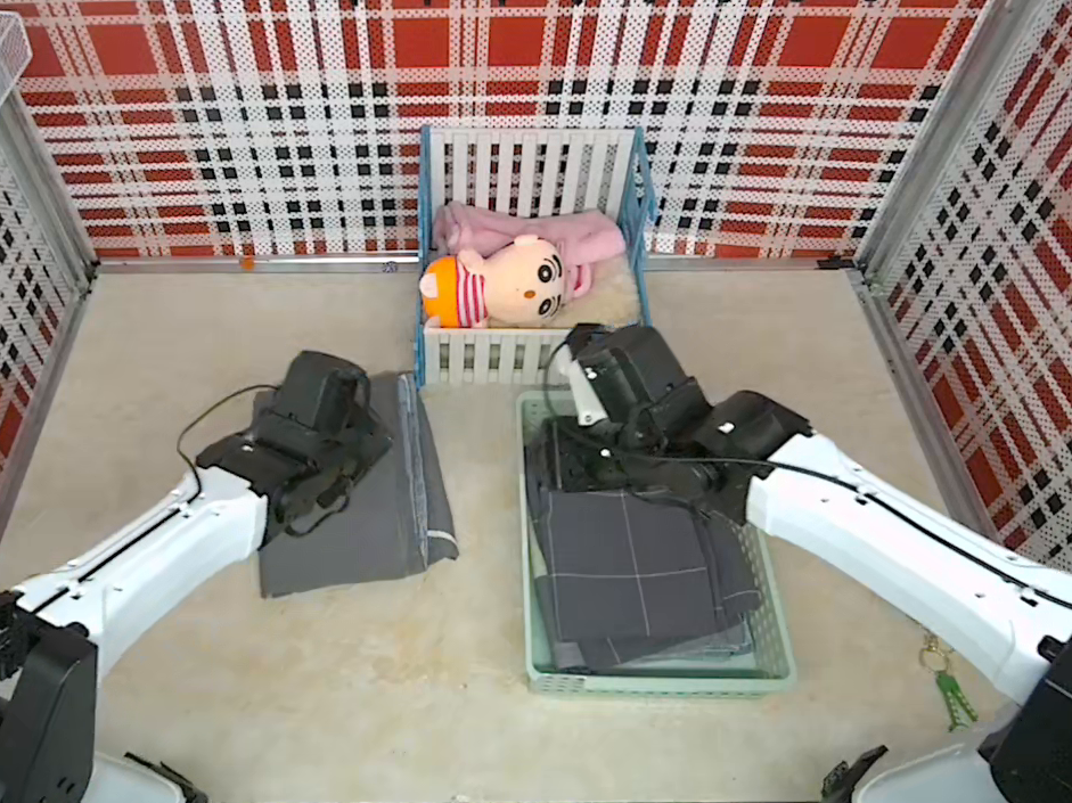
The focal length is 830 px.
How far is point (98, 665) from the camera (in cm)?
43.7
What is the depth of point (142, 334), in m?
1.173
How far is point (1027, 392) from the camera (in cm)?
96.3
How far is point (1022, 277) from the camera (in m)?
0.964
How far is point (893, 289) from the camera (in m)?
1.239
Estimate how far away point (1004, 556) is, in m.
0.469
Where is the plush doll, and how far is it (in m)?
(526, 280), 1.026 m
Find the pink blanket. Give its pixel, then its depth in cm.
(458, 229), 107.9 cm
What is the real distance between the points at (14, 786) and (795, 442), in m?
0.495
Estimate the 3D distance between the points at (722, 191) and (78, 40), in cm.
88.0
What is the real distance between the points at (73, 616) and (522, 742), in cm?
51.5
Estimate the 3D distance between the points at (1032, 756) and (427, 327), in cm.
71.8
